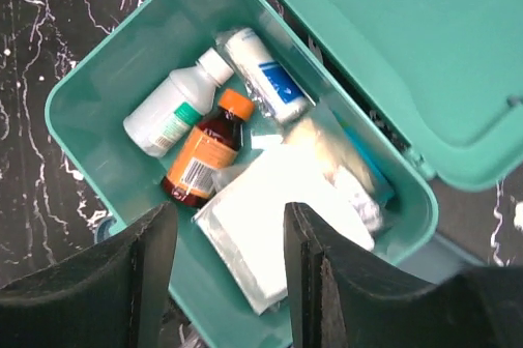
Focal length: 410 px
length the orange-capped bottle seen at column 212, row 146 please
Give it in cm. Roughly 9.9 cm.
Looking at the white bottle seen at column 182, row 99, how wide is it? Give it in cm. About 4.2 cm.
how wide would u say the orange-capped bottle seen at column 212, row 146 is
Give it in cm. It's about 4.0 cm across.
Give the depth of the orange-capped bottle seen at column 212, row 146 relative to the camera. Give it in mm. The orange-capped bottle seen at column 212, row 146 sits about 324 mm away.
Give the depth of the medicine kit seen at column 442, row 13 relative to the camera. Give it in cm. It's roughly 26.2 cm from the lens.
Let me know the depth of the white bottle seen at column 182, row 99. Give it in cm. It's 32.6 cm away.
